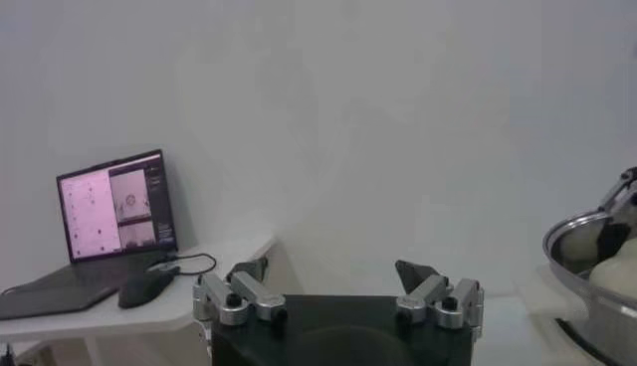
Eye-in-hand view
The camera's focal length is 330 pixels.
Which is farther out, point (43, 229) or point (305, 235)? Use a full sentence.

When point (43, 229) and point (305, 235) are compared by camera distance, the farther is point (43, 229).

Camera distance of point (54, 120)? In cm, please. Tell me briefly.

The camera's distance to point (54, 120) comes out to 90.9 cm.

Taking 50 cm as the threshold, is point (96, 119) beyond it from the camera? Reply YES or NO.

YES

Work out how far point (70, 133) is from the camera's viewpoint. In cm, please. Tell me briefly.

Point (70, 133) has a depth from the camera of 90.1 cm.

